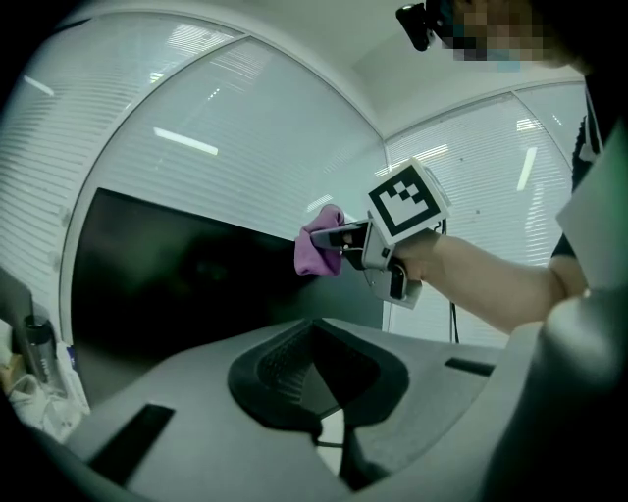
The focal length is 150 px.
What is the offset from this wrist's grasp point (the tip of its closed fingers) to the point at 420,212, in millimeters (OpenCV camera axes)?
(86, -87, 3)

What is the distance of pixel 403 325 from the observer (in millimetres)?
716

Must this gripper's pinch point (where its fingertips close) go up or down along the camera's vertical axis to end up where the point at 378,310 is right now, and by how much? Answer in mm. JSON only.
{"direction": "down", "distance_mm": 106}

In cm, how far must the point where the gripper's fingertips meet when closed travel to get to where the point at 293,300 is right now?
10.9

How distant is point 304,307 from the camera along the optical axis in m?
0.220

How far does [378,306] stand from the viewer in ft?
1.179

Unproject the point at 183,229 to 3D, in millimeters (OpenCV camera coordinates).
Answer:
(-140, -22, 128)

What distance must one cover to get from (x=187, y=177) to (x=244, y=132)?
0.218 m

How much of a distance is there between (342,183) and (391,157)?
29.74 inches

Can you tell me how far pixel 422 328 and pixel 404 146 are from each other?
1260 mm

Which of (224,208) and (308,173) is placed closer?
(224,208)

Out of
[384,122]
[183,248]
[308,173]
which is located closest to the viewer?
[183,248]

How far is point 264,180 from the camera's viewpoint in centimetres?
38.1

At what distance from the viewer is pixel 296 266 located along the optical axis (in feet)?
0.711

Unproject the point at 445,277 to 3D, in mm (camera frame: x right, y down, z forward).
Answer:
(142, 30, 128)

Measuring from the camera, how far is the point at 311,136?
0.517 m

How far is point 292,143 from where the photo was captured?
455mm

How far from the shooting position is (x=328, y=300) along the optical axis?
0.826 ft

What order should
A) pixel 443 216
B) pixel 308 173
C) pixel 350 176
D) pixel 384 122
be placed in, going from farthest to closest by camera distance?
pixel 384 122, pixel 350 176, pixel 308 173, pixel 443 216

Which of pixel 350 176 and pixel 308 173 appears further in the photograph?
pixel 350 176

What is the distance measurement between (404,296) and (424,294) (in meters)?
0.723

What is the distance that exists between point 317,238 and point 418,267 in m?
0.145

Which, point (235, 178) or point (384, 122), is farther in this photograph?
point (384, 122)

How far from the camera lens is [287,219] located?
0.421m

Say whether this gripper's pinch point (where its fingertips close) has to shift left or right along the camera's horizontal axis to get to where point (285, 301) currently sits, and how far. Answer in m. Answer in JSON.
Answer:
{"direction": "left", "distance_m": 0.050}

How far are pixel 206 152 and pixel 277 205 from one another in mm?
234

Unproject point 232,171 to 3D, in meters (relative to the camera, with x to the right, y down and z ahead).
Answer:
(-0.209, -0.201, 0.323)
